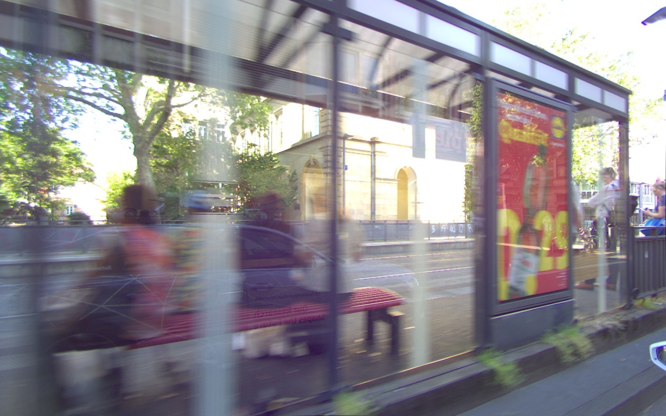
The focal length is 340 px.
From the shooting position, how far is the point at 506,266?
2890mm

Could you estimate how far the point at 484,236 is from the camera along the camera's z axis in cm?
279

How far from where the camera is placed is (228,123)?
5.83 feet

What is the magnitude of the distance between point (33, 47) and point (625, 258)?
5631mm

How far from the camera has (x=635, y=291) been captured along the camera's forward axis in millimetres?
4252

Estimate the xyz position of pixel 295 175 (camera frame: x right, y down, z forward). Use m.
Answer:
(-2.81, -2.38, 24.15)

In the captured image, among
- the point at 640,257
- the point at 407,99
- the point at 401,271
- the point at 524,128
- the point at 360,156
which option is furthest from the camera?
the point at 360,156

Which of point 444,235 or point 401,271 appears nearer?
point 401,271

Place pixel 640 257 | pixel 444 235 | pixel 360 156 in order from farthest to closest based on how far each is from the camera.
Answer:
pixel 360 156, pixel 444 235, pixel 640 257

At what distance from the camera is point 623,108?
4089mm

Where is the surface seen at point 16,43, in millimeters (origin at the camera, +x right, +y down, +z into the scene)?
(-1143, -575, 1224)

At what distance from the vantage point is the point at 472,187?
2.76 metres

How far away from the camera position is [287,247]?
228cm

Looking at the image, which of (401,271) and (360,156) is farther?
(360,156)

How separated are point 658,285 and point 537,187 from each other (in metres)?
3.28

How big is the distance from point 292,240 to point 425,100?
4.45 ft

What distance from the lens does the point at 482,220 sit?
8.94 feet

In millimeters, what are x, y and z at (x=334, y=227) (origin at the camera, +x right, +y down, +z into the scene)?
(-7, 96, 2032)

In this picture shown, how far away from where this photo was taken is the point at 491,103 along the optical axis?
9.02 feet

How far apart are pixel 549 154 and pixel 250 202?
285 centimetres

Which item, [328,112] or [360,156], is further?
[360,156]

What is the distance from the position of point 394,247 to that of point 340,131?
11682mm

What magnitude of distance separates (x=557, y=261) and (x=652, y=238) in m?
2.57
